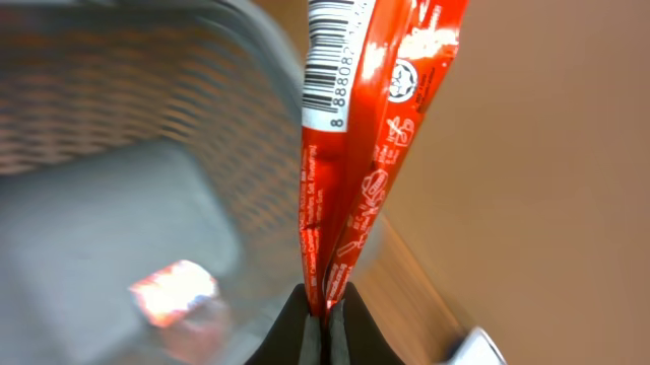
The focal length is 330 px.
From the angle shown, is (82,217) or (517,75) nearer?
(82,217)

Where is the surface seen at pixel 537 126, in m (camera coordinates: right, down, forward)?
(0.327, -0.088, 0.506)

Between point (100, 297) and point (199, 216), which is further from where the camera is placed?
point (199, 216)

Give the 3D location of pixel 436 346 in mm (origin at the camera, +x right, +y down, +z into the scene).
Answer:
(232, 346, 693)

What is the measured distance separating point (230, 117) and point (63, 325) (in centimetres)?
29.8

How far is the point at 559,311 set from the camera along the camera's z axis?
24.35 inches

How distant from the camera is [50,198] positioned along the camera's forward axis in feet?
1.254

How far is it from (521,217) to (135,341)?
0.617 metres

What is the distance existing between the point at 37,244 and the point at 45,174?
86mm

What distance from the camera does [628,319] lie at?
550 millimetres

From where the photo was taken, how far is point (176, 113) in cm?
44.5

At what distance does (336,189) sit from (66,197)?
444 mm

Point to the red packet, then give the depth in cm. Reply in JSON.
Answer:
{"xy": [372, 131], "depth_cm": 7.3}

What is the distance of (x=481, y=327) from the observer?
2.455 ft

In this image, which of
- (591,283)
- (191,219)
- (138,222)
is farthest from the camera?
(591,283)

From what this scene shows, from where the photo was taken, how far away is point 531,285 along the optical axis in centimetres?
62.9

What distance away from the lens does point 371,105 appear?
0.238 feet

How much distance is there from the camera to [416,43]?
71 millimetres
